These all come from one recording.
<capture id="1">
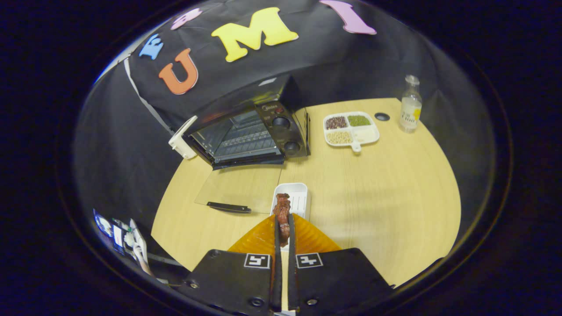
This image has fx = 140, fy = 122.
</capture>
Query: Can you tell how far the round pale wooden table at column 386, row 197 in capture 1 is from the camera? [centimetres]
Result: 23.5cm
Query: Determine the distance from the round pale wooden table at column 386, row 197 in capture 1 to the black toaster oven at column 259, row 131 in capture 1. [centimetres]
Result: 45.7cm
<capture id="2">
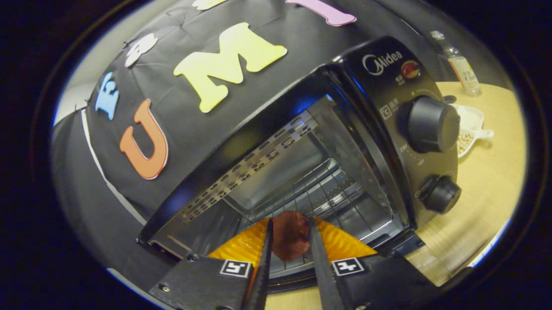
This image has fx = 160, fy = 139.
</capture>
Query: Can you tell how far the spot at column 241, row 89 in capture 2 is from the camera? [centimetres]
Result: 45.7cm
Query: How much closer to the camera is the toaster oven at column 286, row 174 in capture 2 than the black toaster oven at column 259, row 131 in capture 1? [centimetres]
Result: 15.3cm
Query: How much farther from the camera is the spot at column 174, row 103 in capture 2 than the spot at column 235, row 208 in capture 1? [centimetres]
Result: 15.9cm
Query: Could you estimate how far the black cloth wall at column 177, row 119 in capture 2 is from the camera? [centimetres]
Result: 47.9cm
